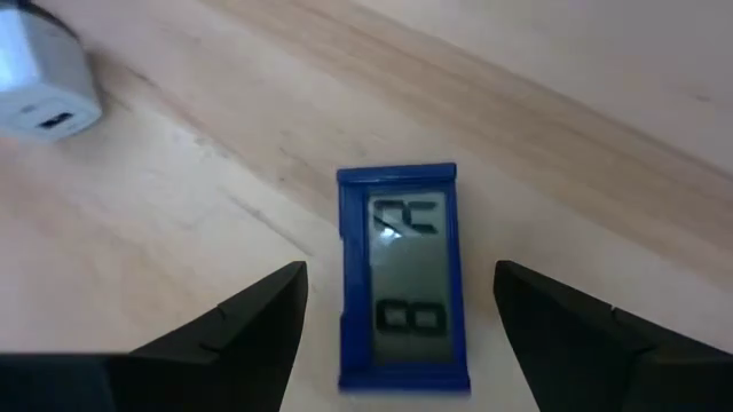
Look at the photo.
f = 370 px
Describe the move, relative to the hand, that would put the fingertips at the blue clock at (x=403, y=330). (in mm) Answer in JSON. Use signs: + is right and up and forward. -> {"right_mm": -1, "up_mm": -7, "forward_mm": -17}
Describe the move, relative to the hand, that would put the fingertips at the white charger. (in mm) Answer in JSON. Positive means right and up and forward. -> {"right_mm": -113, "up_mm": 48, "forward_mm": 25}
